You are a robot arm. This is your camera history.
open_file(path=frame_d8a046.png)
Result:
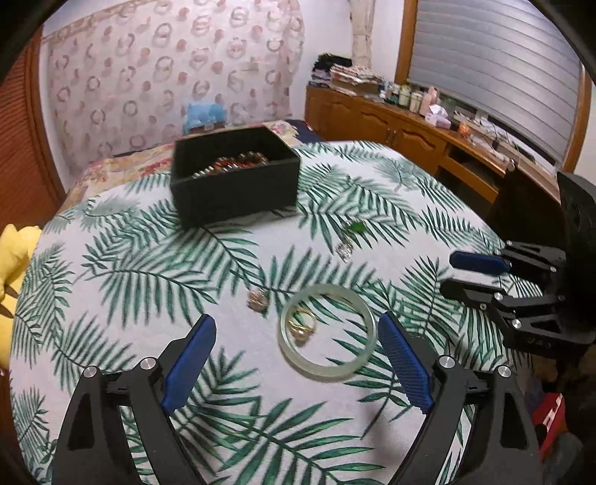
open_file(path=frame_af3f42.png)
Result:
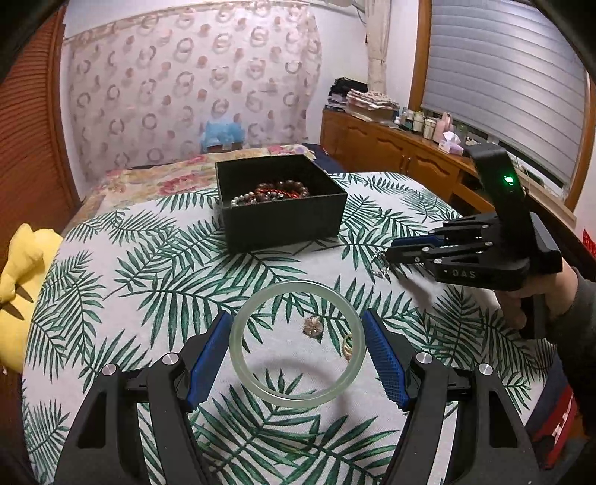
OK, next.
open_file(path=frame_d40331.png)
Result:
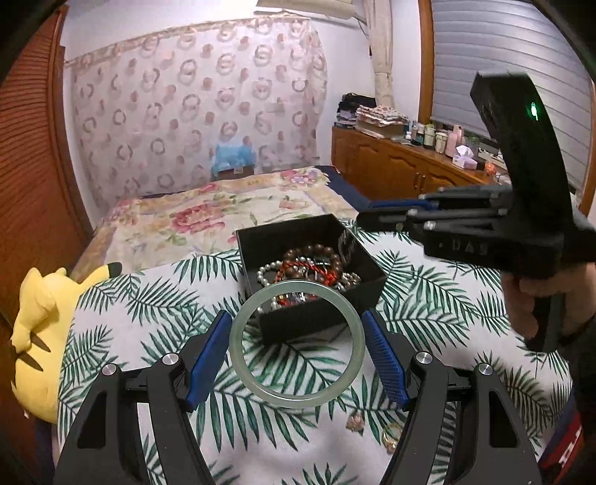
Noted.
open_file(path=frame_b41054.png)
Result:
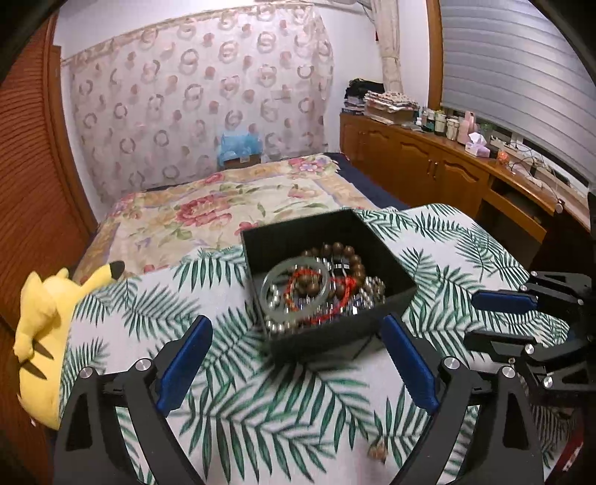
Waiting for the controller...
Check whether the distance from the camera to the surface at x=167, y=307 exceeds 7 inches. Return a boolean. true
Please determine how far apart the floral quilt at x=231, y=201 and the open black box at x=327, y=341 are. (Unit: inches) around 37.3 inches
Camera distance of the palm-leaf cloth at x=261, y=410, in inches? around 5.9 inches
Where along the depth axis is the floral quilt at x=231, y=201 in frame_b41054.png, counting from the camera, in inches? around 39.5 inches
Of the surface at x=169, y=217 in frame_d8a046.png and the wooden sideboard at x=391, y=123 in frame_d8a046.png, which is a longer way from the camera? the wooden sideboard at x=391, y=123 in frame_d8a046.png
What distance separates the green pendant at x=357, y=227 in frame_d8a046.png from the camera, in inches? around 8.9 inches
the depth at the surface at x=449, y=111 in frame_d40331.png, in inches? around 48.5 inches
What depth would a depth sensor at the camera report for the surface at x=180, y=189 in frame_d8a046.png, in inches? around 7.0 inches
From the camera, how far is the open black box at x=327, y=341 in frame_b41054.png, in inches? around 6.7 inches
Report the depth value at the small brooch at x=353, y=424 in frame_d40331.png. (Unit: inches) around 5.8 inches
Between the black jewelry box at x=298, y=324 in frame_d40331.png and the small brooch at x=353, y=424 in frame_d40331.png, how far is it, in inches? around 4.1 inches
